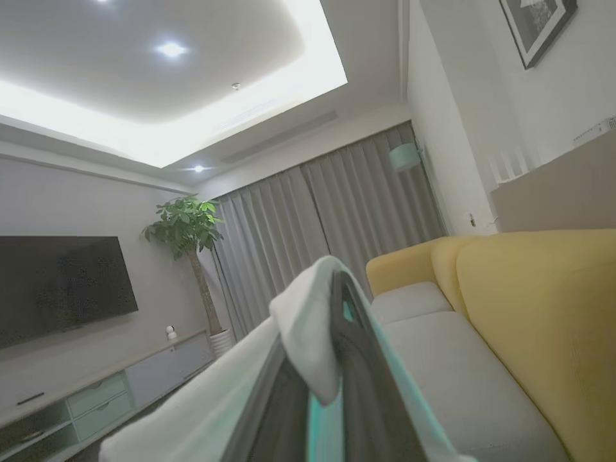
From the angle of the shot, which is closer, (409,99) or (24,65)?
(24,65)

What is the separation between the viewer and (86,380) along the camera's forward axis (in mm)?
2140

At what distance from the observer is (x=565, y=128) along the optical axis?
1.503 metres

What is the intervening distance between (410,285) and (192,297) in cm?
247.8

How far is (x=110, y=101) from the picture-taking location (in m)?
2.733

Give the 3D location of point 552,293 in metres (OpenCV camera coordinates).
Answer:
(0.450, 0.114, 0.545)

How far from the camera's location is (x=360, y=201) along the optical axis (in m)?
3.842

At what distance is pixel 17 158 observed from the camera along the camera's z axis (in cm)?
247.8

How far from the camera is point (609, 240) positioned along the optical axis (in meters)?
0.535

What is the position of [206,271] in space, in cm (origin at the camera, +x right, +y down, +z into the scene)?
(-127.0, 51.8, 401.2)

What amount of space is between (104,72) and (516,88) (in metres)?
2.765

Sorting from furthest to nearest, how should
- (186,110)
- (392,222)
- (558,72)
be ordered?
(392,222), (186,110), (558,72)

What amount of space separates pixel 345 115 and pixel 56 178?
291.8cm

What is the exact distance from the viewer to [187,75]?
267.2 cm

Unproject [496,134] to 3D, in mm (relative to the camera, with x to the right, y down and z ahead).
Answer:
(1174, -601, 1944)

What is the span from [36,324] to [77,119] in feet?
5.690

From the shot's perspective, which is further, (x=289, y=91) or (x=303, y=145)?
(x=303, y=145)

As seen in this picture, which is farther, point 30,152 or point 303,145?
point 303,145

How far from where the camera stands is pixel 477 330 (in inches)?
53.33

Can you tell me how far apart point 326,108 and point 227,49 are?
4.352 ft

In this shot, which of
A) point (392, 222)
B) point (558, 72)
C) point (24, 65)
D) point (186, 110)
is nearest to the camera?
point (558, 72)

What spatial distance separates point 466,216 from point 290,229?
2.123m

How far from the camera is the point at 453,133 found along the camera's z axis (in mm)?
2242
